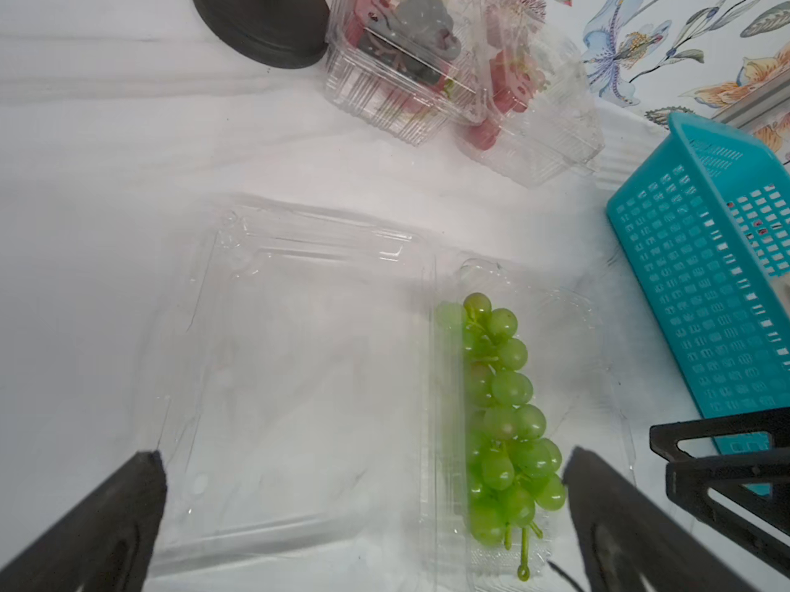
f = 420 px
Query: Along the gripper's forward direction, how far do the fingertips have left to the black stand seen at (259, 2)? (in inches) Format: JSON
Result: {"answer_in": 11.5}
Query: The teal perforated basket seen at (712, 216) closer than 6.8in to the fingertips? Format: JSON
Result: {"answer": false}
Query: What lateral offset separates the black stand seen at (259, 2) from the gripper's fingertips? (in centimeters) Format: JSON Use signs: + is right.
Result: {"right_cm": -8.1}
